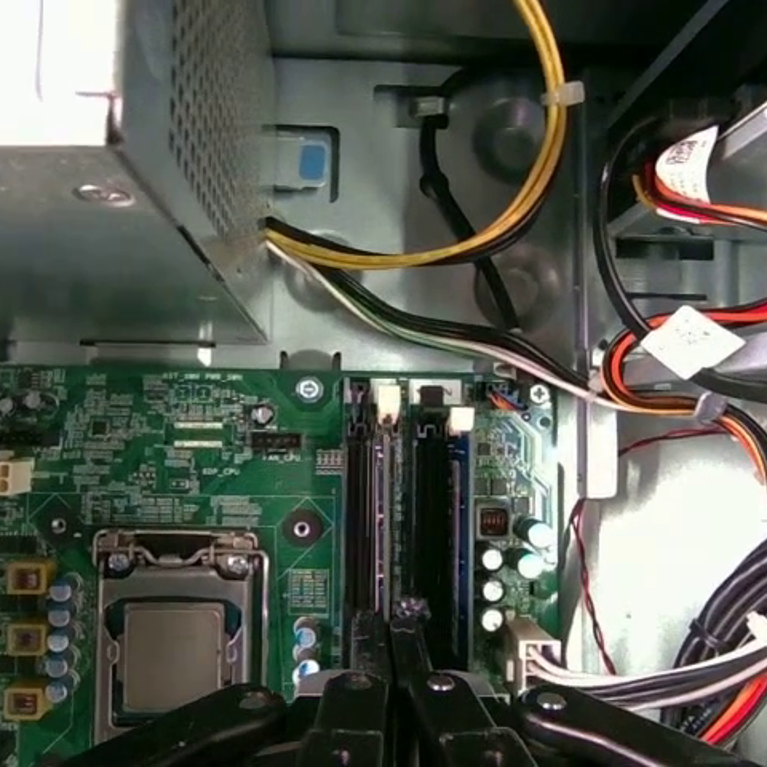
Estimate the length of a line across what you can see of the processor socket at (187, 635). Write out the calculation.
Real size ≈ 5.0 cm
Edges: (98, 635), (266, 635)
Size in the image = 266 - 98 = 168 px
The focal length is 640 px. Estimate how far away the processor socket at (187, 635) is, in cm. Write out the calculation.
Depth = focal length * real size / size in the image = 640 * 5.0 / 168 = 19.0 cm
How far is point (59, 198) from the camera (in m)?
0.073
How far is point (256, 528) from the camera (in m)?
0.198
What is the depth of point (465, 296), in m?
0.215
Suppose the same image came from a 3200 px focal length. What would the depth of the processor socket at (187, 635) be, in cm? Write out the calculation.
Depth = focal length * real size / size in the image = 3200 * 5.0 / 168 = 95.2 cm
